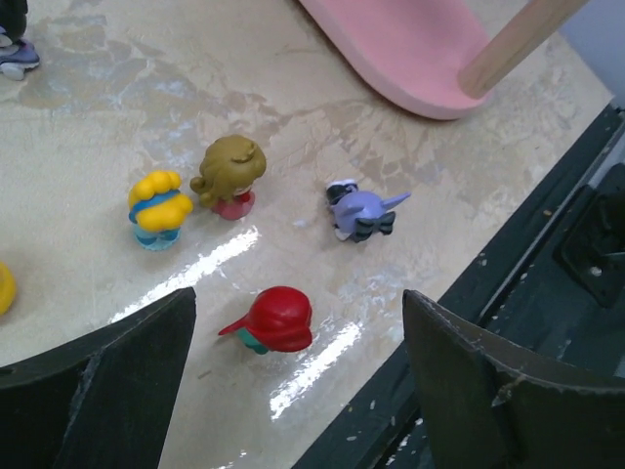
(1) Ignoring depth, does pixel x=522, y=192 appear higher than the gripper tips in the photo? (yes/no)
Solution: Yes
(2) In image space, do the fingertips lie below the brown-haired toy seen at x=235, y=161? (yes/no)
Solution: Yes
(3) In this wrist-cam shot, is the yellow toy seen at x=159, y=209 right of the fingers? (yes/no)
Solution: No
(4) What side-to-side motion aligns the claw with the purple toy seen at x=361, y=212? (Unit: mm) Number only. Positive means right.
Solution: +36
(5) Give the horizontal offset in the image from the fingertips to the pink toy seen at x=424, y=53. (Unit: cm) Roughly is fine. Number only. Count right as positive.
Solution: +11
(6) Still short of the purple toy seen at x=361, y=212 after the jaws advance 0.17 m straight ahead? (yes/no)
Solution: No
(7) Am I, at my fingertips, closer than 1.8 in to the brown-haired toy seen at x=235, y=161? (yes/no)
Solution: No
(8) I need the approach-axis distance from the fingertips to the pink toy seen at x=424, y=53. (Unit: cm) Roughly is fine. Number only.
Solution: 27
